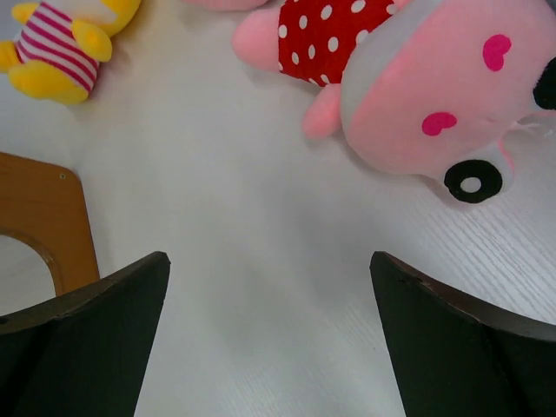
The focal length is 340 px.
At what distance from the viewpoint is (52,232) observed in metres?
0.315

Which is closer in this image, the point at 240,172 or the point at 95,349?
the point at 95,349

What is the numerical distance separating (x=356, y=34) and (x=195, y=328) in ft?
0.821

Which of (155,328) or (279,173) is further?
(279,173)

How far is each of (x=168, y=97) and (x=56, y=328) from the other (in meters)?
0.299

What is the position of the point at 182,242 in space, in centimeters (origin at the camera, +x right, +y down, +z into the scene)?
(-8.6, 2.8, 30.5)

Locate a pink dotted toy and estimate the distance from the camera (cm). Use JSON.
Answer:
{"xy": [417, 95], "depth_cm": 16.0}

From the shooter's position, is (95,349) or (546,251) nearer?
(95,349)

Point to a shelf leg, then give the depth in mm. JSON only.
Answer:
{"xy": [52, 217], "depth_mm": 321}

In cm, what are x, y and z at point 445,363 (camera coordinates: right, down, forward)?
(4.3, 3.9, 8.6)

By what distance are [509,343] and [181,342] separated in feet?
0.909

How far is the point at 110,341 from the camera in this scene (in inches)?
3.77

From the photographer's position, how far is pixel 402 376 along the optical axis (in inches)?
4.50

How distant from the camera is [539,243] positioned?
20.0 cm

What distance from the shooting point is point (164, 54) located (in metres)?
0.340

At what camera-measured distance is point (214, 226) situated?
29.3 cm

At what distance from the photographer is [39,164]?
1.088 feet

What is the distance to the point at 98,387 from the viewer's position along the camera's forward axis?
0.090 m

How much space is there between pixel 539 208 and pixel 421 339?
0.159 meters
